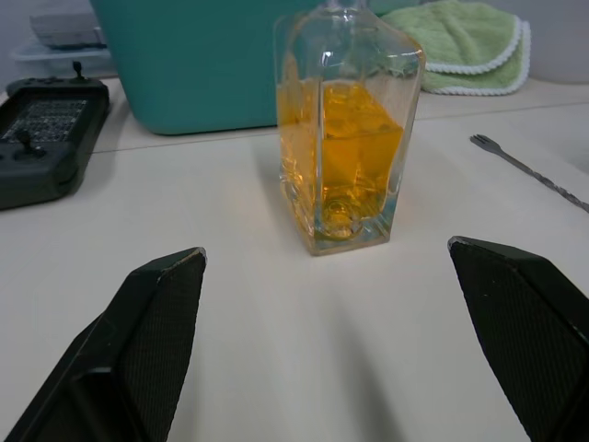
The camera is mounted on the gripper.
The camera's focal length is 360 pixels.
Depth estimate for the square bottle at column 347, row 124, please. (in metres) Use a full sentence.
Seen from the camera, the square bottle at column 347, row 124 lies at a depth of 0.186 metres.
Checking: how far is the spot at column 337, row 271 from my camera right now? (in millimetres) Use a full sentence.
Relative to the camera, the spot at column 337, row 271 sits at a depth of 214 millimetres.
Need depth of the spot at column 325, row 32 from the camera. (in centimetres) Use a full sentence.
Relative to the camera, the spot at column 325, row 32 sits at a depth of 18.5 centimetres.
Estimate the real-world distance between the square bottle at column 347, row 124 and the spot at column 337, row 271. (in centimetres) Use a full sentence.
Taking depth into account, the square bottle at column 347, row 124 and the spot at column 337, row 271 are 8.4 centimetres apart.
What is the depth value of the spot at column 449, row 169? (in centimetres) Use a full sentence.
Relative to the camera, the spot at column 449, row 169 sits at a depth of 30.5 centimetres.
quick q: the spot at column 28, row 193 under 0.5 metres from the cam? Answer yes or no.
Yes
